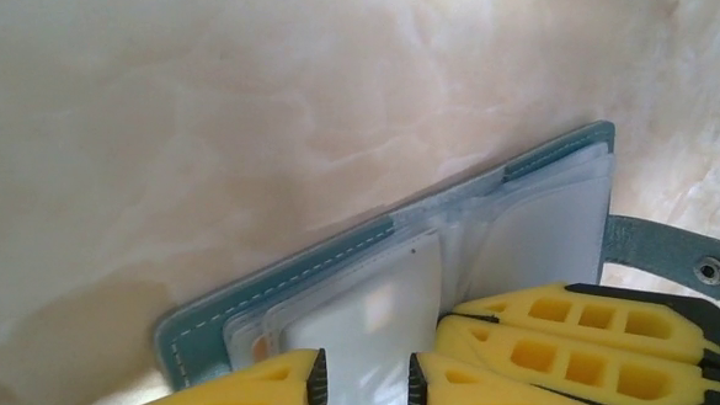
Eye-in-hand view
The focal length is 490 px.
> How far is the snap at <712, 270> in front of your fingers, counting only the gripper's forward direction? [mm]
68 mm
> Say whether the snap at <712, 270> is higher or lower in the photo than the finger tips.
Higher
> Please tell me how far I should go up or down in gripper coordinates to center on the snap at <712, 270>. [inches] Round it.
1 in down
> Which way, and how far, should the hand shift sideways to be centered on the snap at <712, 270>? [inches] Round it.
5 in to the right
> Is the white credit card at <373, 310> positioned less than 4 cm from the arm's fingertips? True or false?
True
